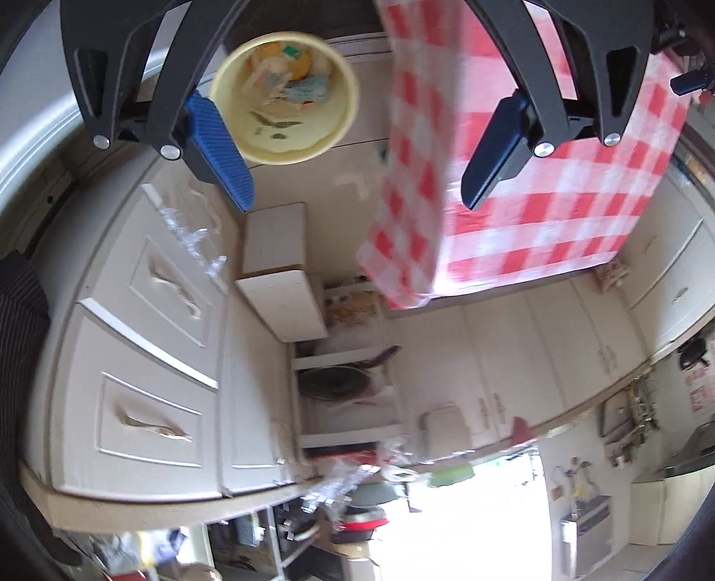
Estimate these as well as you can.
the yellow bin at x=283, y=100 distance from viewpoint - 18.2 inches
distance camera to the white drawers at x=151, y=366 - 11.8 inches
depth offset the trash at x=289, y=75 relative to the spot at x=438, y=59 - 8.2 inches
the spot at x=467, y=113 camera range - 8.0 inches
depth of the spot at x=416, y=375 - 42.4 inches
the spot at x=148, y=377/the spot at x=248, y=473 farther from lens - The spot at x=248, y=473
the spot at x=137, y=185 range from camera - 12.5 inches
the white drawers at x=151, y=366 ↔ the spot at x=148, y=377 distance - 0.7 inches
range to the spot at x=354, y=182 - 29.2 inches
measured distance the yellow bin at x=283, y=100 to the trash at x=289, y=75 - 2.3 inches
